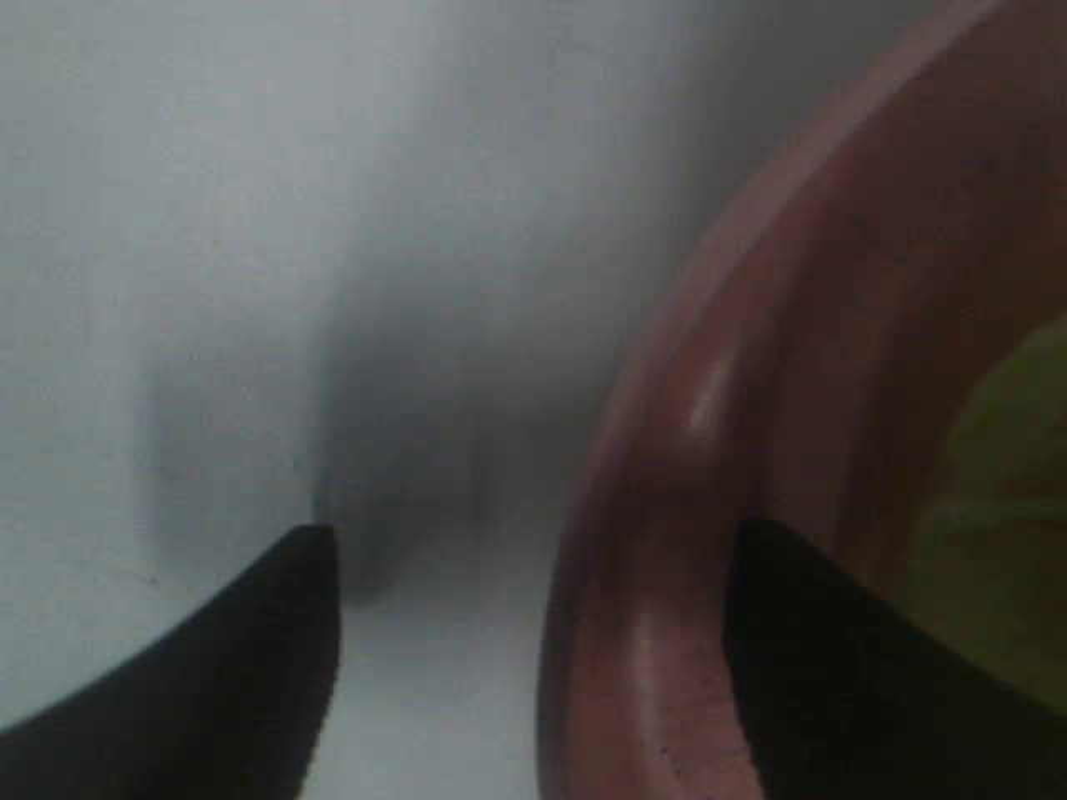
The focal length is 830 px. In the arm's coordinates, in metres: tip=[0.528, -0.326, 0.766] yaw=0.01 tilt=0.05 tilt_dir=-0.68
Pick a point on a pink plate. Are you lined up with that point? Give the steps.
Pink plate: at (784, 334)
Where the gripper would land: (530, 549)
Offset right in the picture ~ 0.031 m
Offset up in the picture ~ 0.039 m
Picture right, in the arm's axes = (cos(yaw), sin(yaw)) = (cos(0.01), sin(0.01)) = (1.000, 0.010)
Picture up, in the arm's axes = (-sin(yaw), cos(yaw)) = (-0.010, 1.000)
Move = offset right * picture right + offset up * picture up = 0.031 * (1.000, 0.010) + 0.039 * (-0.010, 1.000) = (0.031, 0.039) m
Target = tip + move = (0.528, -0.326) + (0.031, 0.039) = (0.559, -0.287) m
Distance to move = sqrt(0.031**2 + 0.039**2) = 0.050 m
Lined up (within 0.02 m)? 0.050 >= 0.02, so no
